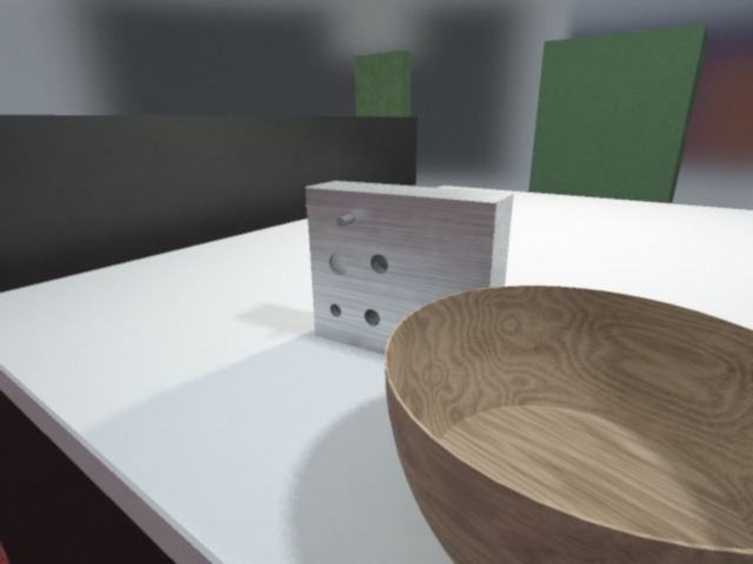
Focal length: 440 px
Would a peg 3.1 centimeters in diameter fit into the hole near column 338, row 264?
No.
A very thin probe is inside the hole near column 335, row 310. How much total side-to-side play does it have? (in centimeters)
1.1 centimeters.
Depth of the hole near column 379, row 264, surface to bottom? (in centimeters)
1.1 centimeters.
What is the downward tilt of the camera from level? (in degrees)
20 degrees.
